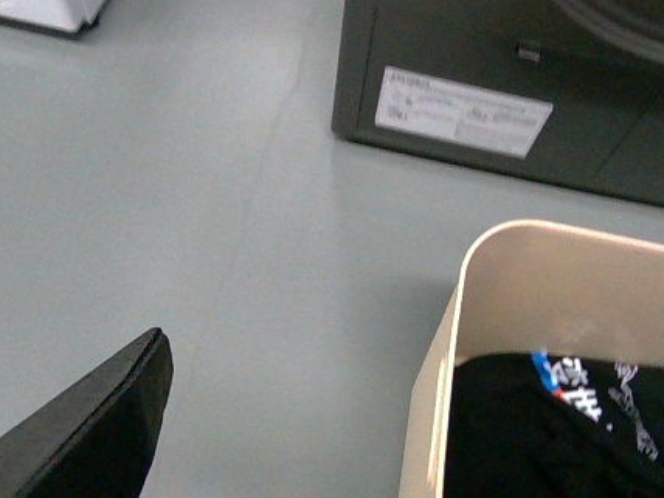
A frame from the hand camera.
Tell me the distance between the camera and point 619,163. Roughly is fine. -> 64 centimetres
I need to know if the black T-shirt located at 548,480 is closer than 22 centimetres to the camera. (Y/N) -> N
point 508,231 vs point 618,348, which is further away -> point 618,348
Report the depth value at point 585,487. Roughly is fine. -> 48 centimetres
From this vantage point, how far off is point 357,317? Roughly is fine. -> 60 centimetres
